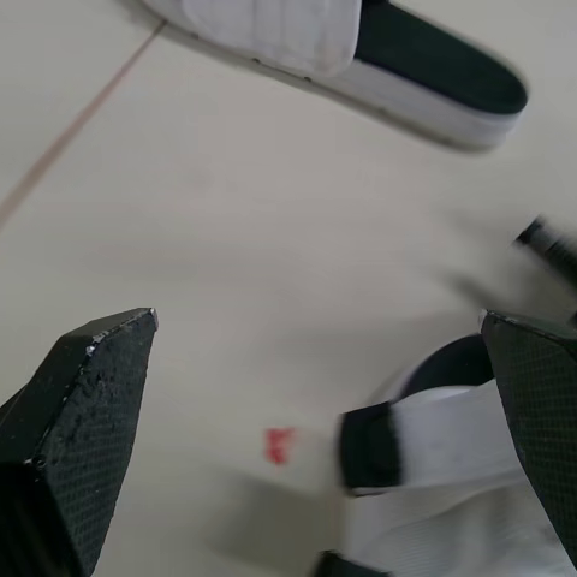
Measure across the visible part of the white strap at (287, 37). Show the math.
Actual size: about 9.3 cm
Endpoints: (206, 37), (356, 37)
Size in pixels = 356 - 206 = 150 px
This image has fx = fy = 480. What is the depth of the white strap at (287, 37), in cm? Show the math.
Distance from the camera = focal length * actual size / size in pixels = 480 * 9.3 / 150 = 29.8 cm
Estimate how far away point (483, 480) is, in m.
0.101
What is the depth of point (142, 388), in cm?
9.4
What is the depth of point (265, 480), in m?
0.164
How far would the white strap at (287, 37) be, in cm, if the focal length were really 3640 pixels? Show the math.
Distance from the camera = focal length * actual size / size in pixels = 3640 * 9.3 / 150 = 225.7 cm
